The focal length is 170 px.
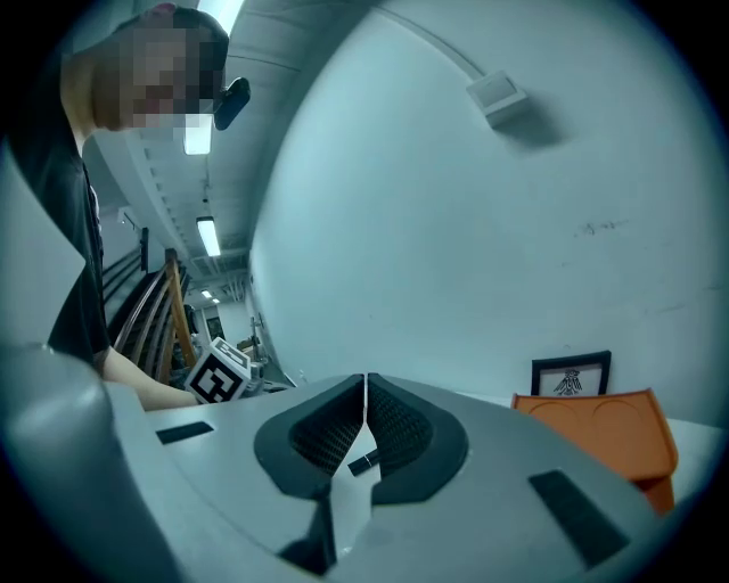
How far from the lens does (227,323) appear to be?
4013 mm

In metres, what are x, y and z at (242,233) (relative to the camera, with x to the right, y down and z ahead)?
(-2.201, -1.031, 2.602)

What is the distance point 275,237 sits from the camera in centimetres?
127.0

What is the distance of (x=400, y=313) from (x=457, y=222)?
273mm

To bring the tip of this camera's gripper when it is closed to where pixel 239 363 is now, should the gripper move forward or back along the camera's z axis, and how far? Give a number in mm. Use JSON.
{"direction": "forward", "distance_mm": 73}

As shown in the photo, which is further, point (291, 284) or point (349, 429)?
point (291, 284)

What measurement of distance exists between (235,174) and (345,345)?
211.7cm

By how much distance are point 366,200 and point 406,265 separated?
0.232 metres

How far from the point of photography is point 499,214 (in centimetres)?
24.4

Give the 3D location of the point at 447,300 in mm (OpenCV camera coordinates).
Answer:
(181, 19, 361)

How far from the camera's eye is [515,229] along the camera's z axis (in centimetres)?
23.1

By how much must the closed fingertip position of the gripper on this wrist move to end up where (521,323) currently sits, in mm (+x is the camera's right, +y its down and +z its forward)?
(294, 7, 144)

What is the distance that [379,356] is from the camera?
58.0 cm

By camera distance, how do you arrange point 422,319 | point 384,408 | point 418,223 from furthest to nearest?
point 422,319, point 418,223, point 384,408

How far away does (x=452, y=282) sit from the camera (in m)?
0.343

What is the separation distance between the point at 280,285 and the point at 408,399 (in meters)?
1.500

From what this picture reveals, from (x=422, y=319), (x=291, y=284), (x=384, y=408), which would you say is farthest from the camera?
(x=291, y=284)

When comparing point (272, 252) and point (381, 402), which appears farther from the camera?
point (272, 252)

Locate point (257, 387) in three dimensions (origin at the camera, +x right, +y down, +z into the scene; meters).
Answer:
(-0.151, 0.135, 0.201)

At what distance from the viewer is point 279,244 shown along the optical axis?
120.7 centimetres

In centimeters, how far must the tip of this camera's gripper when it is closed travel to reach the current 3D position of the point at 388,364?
49.4

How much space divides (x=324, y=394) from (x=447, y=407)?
61mm

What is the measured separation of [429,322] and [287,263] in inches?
41.16

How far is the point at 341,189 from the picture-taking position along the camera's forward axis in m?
0.548

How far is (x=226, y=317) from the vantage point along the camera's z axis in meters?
4.062

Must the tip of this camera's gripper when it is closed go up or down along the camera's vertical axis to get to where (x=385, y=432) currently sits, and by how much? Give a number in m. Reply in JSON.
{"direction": "down", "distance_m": 0.026}

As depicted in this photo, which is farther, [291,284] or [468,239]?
[291,284]
